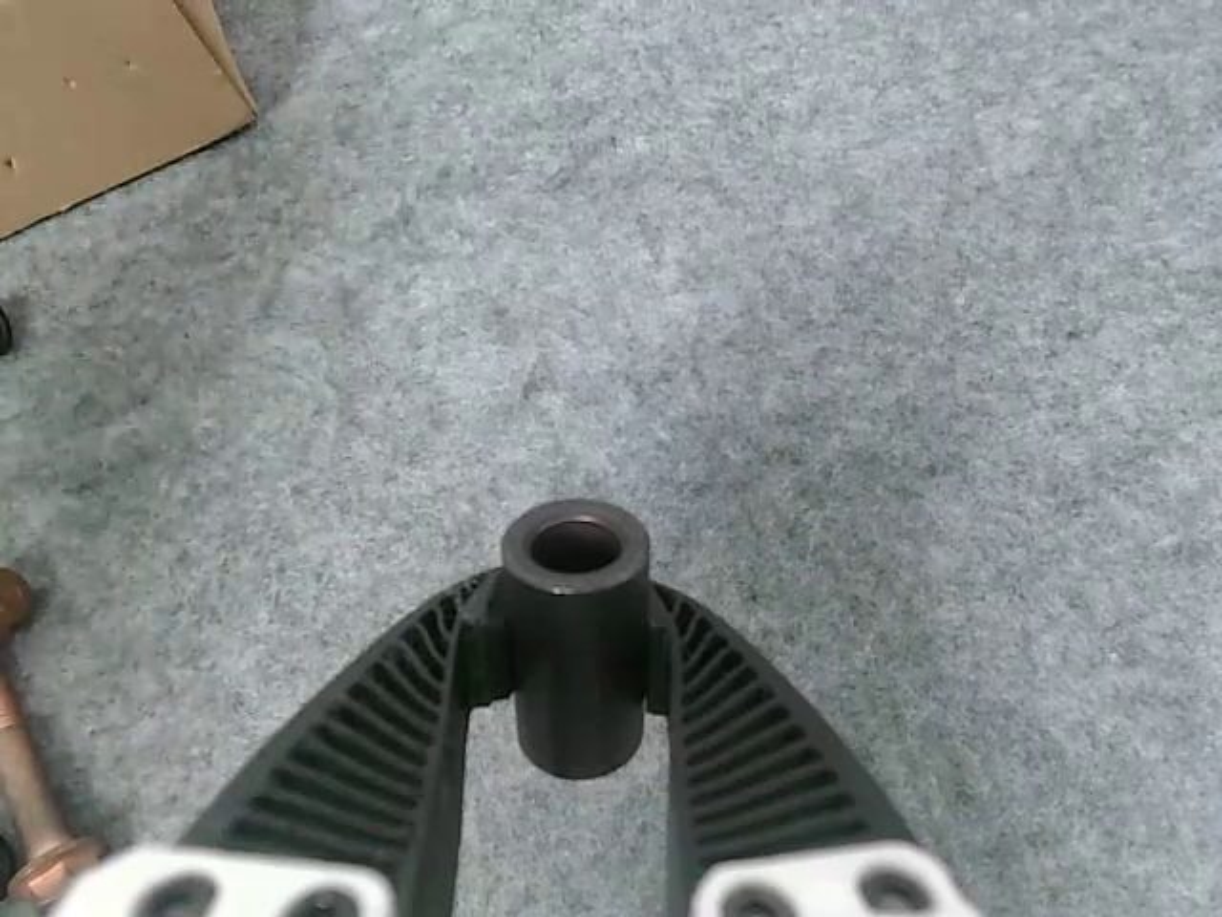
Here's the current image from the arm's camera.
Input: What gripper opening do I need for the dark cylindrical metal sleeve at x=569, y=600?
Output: 1.8 centimetres
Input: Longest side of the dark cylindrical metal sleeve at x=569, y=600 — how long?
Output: 4.0 centimetres
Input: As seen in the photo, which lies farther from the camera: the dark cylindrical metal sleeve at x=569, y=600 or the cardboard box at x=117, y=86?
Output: the cardboard box
